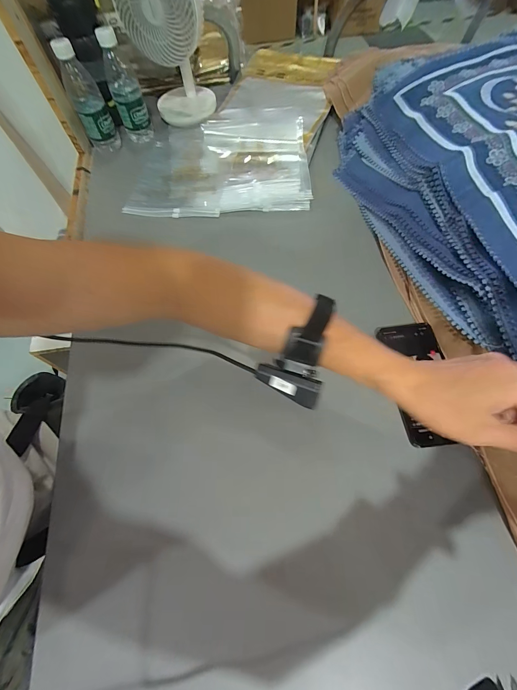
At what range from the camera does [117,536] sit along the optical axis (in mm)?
339

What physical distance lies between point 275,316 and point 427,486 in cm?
27.5

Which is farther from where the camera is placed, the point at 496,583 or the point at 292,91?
the point at 292,91

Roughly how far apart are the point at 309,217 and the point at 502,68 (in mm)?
363

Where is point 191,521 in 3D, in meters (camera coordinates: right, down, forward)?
(-0.078, 0.208, 0.344)

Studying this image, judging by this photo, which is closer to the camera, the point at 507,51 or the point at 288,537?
the point at 288,537

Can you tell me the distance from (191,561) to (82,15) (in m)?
0.868

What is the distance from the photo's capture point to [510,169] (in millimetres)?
383

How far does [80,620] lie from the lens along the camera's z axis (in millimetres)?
309

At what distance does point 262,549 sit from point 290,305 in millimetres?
273

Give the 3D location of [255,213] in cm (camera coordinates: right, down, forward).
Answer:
(-0.5, -24.5, 54.7)

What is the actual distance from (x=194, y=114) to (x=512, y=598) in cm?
92.9

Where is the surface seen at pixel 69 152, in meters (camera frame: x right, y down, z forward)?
(-0.453, -0.461, 0.702)

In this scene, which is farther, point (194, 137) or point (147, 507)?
point (194, 137)

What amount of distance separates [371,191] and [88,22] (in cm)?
58.3

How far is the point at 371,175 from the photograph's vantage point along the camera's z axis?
53.5 centimetres

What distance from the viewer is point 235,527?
0.340 meters

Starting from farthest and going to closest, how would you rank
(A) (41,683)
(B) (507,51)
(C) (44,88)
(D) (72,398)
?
(C) (44,88) > (B) (507,51) > (D) (72,398) > (A) (41,683)

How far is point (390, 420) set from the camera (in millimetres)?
368

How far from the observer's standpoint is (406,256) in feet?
1.496

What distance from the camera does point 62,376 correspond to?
101.4 cm

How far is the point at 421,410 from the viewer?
0.253 m

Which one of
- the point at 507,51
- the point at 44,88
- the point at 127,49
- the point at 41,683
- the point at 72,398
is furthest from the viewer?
the point at 127,49
